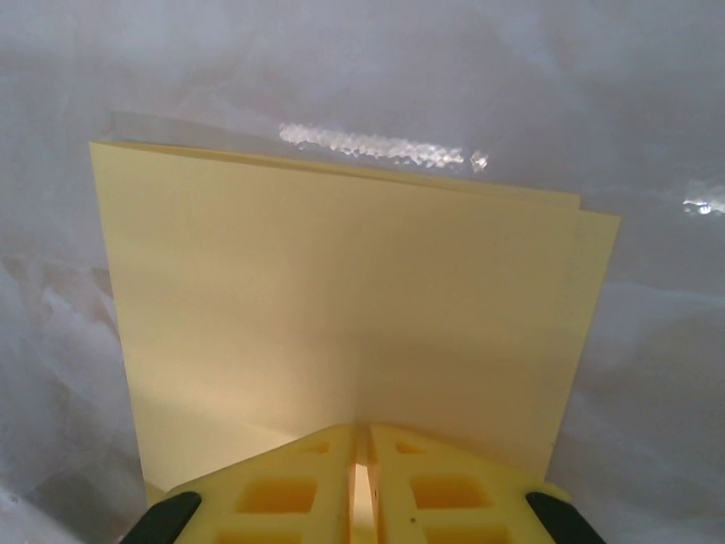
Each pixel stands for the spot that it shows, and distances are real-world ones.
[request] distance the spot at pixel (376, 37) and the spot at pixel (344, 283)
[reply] 42 mm.
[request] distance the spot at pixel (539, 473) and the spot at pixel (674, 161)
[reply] 56 mm.
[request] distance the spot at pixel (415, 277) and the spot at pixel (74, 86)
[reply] 85 mm.
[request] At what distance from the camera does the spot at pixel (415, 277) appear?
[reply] 78 mm.
